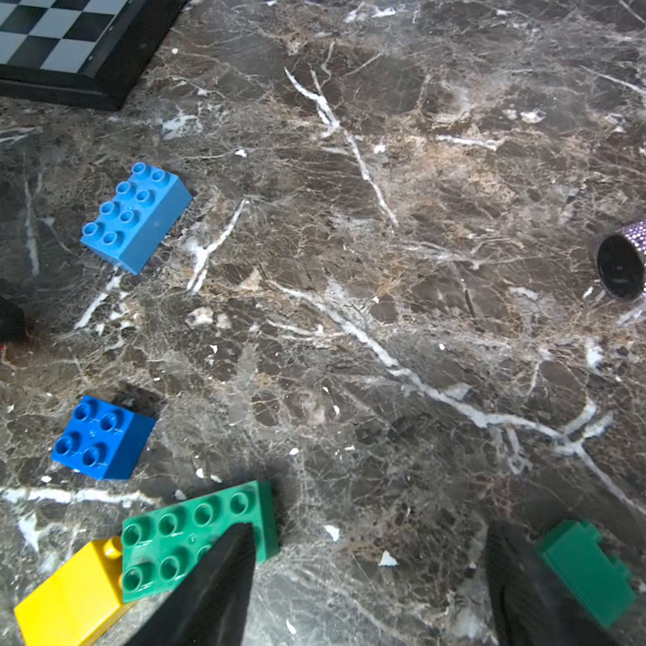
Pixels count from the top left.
Is the gripper currently to the right of the small blue brick at [127, 232], so that it must move left?
1. No
2. Yes
2.
How far does the camera sit from the yellow brick at [73, 606]?
1. 28 cm
2. 16 cm
2.
How far is it, along the gripper's heading, from the fingertips to the small blue brick at [127, 232]?
1. 16 cm
2. 9 cm
3. 28 cm
4. 48 cm
1.
how far left right up down to get on the yellow brick at [73, 606]
1. left: 13 cm, up: 9 cm
2. left: 13 cm, down: 9 cm
3. right: 13 cm, up: 9 cm
4. right: 13 cm, down: 9 cm
2.
Please tell me how far I should go up or down in the gripper's frame to center on the small blue brick at [127, 232].
1. down: 4 cm
2. up: 4 cm
2.
